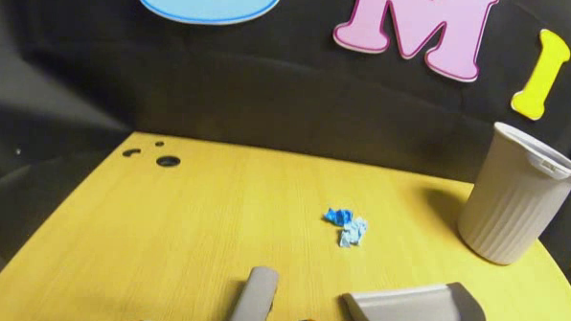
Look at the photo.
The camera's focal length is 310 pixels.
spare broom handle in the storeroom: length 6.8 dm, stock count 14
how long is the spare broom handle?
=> The spare broom handle is 6.8 dm long.
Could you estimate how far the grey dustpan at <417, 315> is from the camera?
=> 35.8 cm.
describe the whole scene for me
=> A yellowish wooden surface sits against a black backdrop with parts of pink, yellow and blue cutouts on it. Two crumpled blue bits lie near the middle, with a tilted-looking grey ribbed bin on the right and grey plastic-looking items along the bottom edge. There are also a few dark spots at the back left of the table.
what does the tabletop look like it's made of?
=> Wood or wood laminate
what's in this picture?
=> A light wooden table with crumpled scraps, a ribbed container and a grey dustpan-like item on it, in front of a dark backdrop with colorful letters.
